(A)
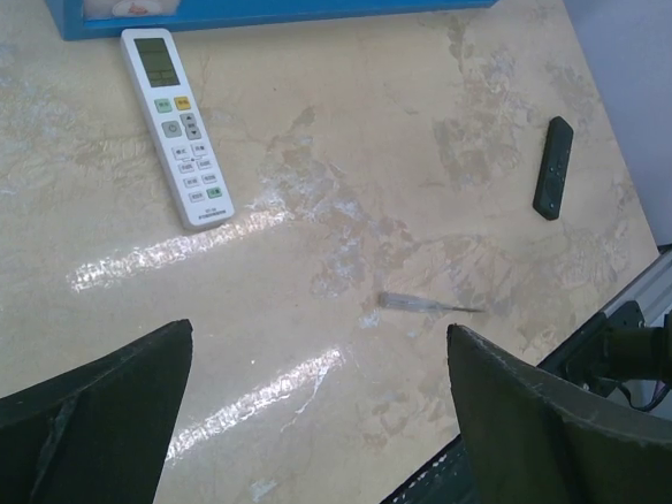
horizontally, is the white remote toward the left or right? left
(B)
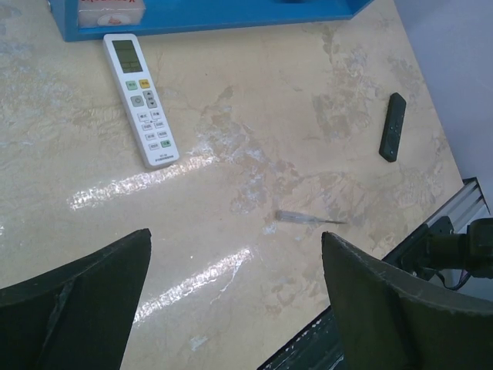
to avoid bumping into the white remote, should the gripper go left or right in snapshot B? right
